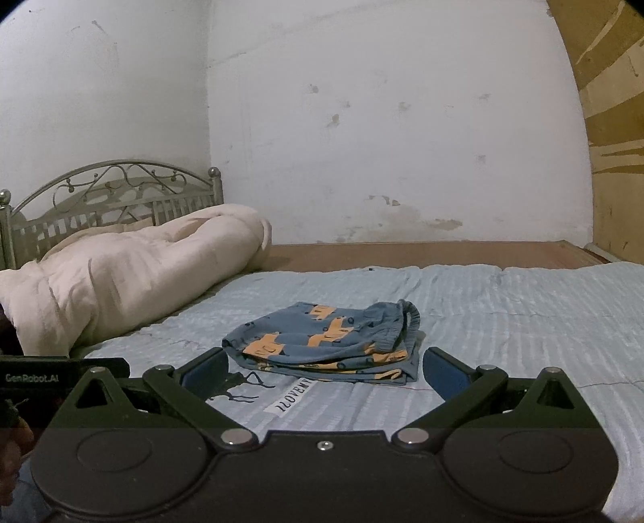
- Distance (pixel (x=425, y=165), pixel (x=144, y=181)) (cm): 156
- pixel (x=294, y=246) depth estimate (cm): 174
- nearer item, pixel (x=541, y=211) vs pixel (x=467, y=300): pixel (x=467, y=300)
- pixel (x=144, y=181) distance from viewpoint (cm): 146
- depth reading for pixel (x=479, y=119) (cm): 120
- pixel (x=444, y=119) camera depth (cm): 128
